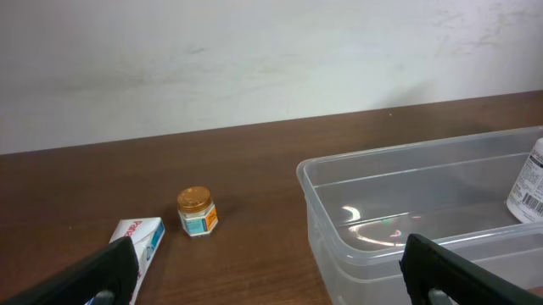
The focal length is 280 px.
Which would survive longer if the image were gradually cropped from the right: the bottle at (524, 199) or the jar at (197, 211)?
the jar

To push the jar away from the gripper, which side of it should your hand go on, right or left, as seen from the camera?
right

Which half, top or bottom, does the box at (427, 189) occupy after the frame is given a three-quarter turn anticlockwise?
bottom

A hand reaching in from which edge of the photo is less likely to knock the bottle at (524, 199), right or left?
left

